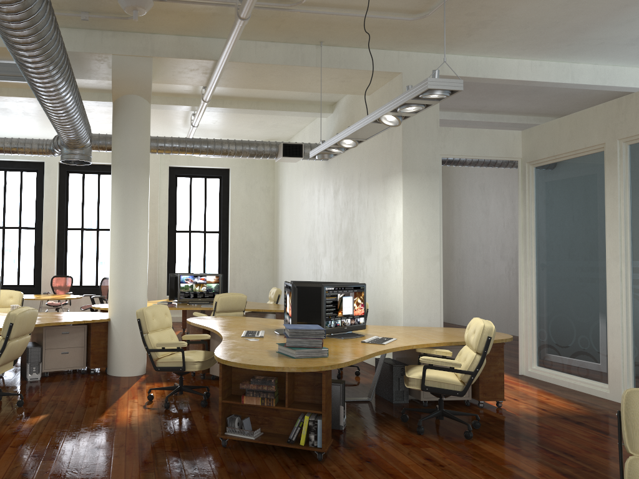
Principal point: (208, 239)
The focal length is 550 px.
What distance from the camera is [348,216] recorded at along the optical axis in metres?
9.39

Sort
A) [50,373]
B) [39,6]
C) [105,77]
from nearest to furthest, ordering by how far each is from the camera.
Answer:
[39,6], [50,373], [105,77]

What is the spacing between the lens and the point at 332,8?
637 centimetres

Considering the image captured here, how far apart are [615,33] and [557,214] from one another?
2.35 metres

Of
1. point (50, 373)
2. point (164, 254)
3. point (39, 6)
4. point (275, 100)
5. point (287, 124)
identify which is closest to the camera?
point (39, 6)

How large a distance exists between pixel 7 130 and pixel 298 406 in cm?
1043

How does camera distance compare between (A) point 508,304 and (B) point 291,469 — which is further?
(A) point 508,304

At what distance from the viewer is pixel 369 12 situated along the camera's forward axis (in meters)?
6.46

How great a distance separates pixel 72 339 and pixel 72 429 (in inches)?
96.6

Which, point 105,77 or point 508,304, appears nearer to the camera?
point 105,77

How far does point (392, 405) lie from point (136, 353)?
3215 mm

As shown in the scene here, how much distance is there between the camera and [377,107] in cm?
833

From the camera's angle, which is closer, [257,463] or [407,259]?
[257,463]

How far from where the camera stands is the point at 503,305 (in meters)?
12.5

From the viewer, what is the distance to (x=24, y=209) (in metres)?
19.3

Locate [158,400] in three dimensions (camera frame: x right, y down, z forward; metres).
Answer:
(-0.55, 1.74, 5.96)

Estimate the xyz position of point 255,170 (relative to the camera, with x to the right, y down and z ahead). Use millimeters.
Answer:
(1208, -1789, 14355)

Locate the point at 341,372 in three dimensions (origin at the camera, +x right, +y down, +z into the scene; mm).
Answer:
(1828, 1844, 7658)

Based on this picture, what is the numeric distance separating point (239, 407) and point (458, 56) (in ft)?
19.5

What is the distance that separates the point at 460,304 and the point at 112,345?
10.3 meters

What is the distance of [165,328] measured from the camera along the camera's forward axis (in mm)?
6132

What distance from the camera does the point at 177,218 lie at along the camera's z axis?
21.8m

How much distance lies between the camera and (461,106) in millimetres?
10178
